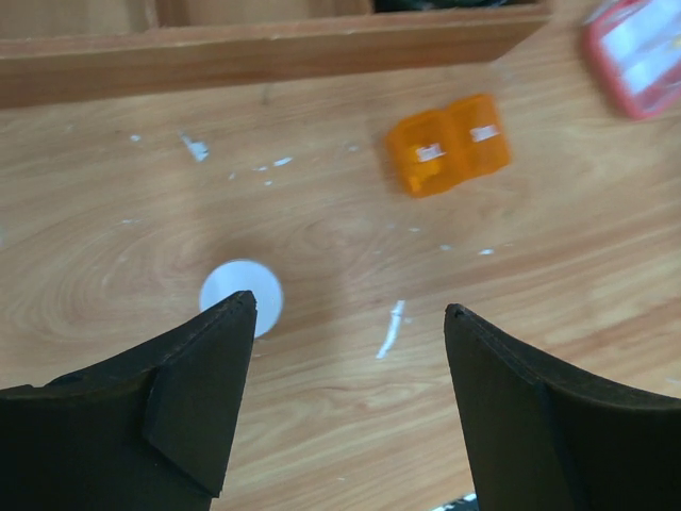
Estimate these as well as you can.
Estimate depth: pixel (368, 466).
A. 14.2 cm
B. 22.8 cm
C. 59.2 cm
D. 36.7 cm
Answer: B. 22.8 cm
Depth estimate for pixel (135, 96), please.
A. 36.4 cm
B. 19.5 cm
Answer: B. 19.5 cm
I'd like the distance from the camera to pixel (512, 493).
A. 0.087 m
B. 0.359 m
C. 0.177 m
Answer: A. 0.087 m
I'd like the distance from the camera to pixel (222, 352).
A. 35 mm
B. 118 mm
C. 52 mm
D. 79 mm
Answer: B. 118 mm
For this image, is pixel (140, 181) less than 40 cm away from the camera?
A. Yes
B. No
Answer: A. Yes
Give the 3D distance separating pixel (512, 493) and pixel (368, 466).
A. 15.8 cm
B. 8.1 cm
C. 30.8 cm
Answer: A. 15.8 cm
